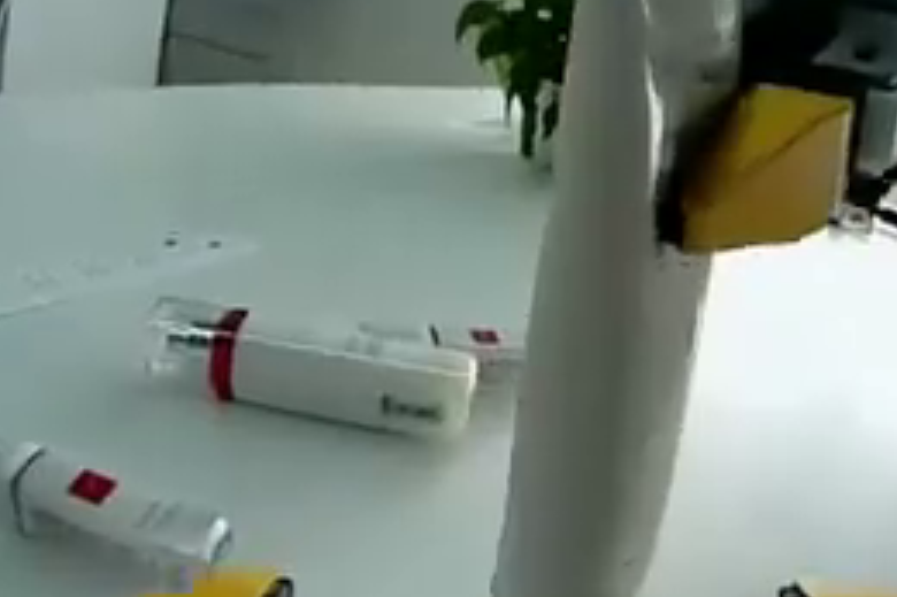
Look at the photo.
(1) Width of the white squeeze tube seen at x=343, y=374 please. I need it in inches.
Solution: approx. 2 inches
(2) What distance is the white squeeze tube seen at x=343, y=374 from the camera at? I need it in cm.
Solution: approx. 33 centimetres
